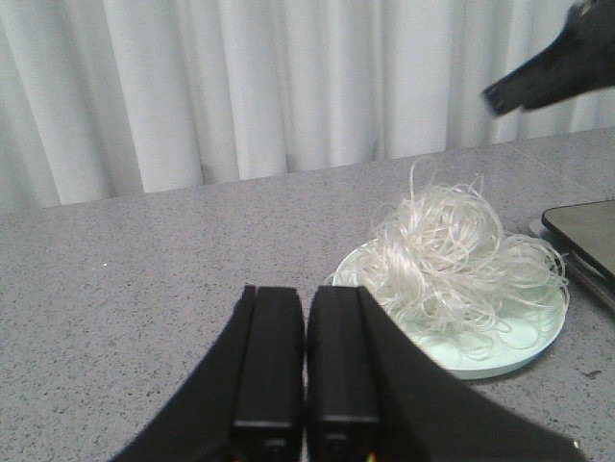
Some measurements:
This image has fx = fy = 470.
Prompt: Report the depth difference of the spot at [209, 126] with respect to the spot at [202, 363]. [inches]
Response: Roughly 23.8 inches farther from the camera.

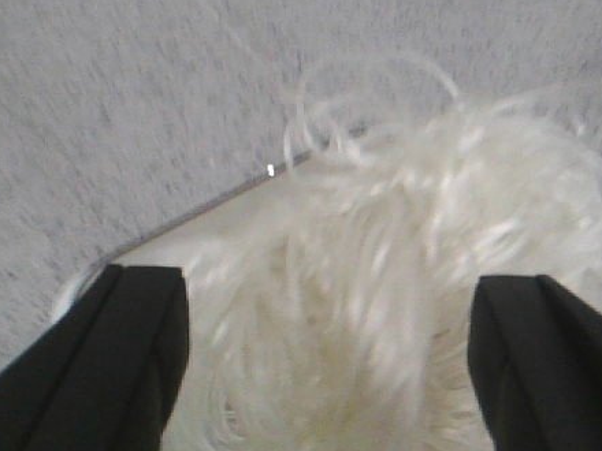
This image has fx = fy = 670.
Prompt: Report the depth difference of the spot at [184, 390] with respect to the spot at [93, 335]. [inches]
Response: Roughly 4.9 inches farther from the camera.

